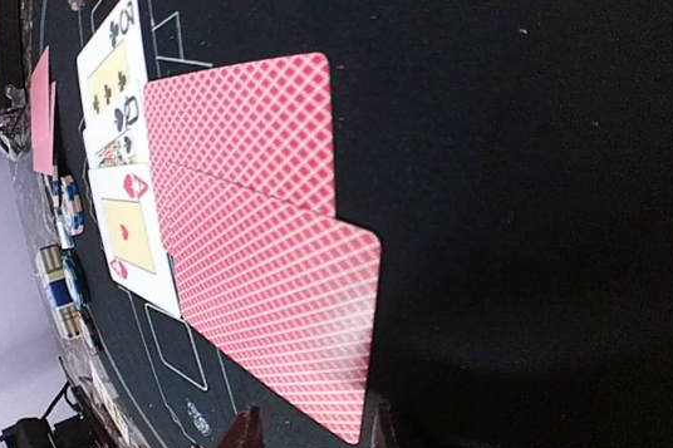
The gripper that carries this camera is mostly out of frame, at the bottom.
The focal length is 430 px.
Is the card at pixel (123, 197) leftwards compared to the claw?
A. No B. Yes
B
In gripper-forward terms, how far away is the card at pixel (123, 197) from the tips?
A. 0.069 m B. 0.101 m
B
